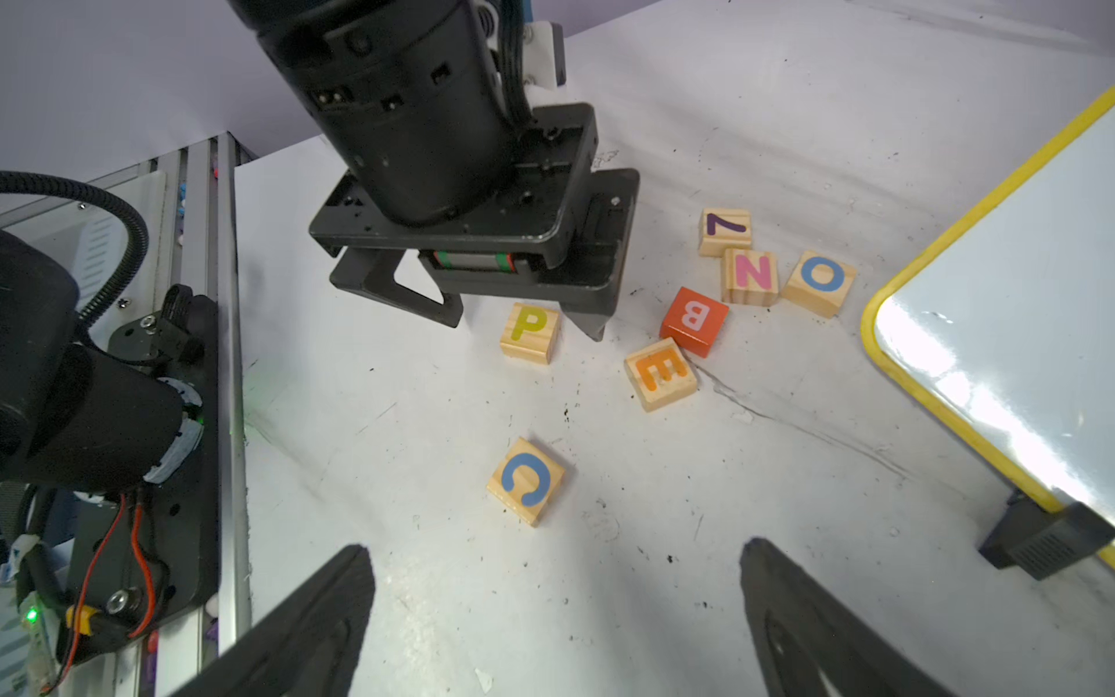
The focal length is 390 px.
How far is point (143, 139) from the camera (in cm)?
38.0
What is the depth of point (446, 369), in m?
0.246
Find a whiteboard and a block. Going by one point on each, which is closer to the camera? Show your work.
Whiteboard: pixel (996, 327), depth ≈ 17.4 cm
Block: pixel (524, 482), depth ≈ 19.6 cm
Compare the depths: 17.4 < 19.6
Closer to the camera: whiteboard
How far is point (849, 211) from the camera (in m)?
0.270
